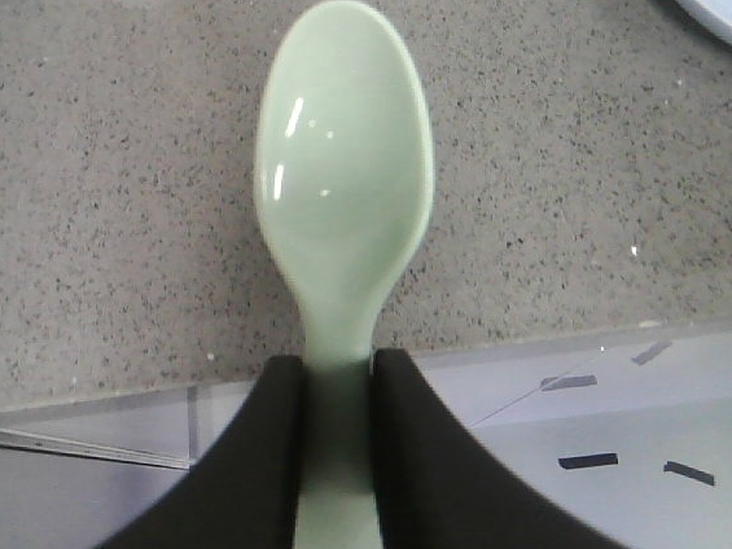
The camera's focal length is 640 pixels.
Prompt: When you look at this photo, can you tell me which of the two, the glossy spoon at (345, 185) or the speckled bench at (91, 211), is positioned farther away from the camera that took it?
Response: speckled bench

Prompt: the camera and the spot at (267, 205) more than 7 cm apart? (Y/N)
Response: Y

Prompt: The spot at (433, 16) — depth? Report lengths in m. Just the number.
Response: 0.354

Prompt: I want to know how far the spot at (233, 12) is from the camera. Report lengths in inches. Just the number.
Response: 14.0

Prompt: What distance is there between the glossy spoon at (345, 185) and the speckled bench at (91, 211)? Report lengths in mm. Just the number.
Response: 216

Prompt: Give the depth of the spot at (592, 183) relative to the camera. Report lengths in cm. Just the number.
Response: 32.0

